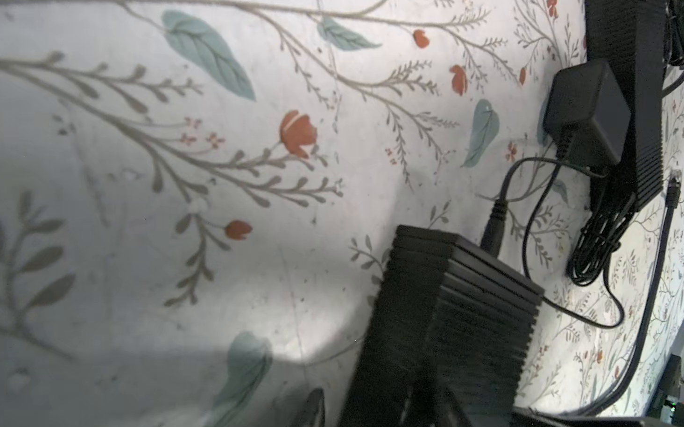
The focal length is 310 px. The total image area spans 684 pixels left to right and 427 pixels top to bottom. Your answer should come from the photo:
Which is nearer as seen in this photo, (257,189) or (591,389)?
(257,189)

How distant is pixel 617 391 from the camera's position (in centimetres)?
24.9

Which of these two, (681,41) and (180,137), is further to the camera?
(681,41)

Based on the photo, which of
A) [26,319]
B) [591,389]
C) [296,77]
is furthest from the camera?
[591,389]

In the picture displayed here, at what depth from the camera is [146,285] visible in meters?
0.077

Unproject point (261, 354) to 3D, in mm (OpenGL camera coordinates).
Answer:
(-22, -37, -91)

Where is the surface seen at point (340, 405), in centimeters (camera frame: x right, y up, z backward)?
(0.0, -6.1, -10.5)

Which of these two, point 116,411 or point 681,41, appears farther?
point 681,41

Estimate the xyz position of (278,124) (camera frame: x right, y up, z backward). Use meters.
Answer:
(-0.017, 0.023, -0.091)

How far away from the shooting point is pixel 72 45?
7.0cm

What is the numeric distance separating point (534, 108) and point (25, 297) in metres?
0.204

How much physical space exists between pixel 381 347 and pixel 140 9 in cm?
10.1

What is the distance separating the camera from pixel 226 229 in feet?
0.279

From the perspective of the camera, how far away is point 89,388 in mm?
72

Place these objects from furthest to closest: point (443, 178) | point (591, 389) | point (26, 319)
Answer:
point (591, 389)
point (443, 178)
point (26, 319)

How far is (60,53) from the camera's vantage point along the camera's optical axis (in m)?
0.069

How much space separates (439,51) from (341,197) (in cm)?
7.0

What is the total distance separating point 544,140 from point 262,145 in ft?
0.529

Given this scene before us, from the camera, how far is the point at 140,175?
7.6cm

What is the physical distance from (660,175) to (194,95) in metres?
0.305

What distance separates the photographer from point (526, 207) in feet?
0.536

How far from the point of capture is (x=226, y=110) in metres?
0.084

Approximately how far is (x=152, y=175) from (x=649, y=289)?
45.4 centimetres
